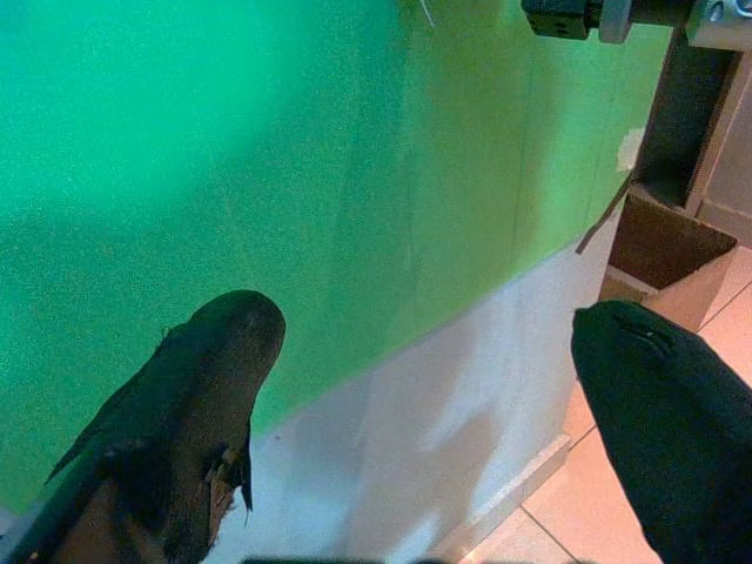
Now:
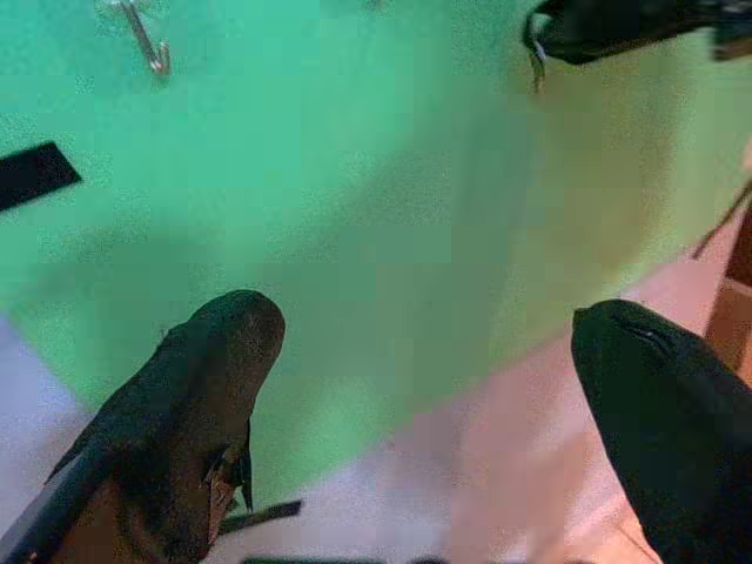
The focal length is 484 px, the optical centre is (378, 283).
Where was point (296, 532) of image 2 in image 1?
hidden
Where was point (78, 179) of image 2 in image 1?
out of view
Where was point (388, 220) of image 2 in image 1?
[262, 208]
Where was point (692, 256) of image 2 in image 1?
[576, 251]
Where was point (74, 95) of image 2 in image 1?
out of view
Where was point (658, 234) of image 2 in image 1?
[542, 228]
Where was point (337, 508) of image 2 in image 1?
hidden
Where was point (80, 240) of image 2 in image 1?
out of view
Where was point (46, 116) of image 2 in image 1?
out of view
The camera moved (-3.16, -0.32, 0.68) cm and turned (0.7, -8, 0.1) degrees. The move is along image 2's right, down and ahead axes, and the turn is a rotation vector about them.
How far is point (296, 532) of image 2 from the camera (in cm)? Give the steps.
Match in image 1: hidden, so can't triangulate
Depth: about 35.7 cm
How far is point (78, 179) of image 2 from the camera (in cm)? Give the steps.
Match in image 1: out of view, so can't triangulate
Depth: about 18.1 cm
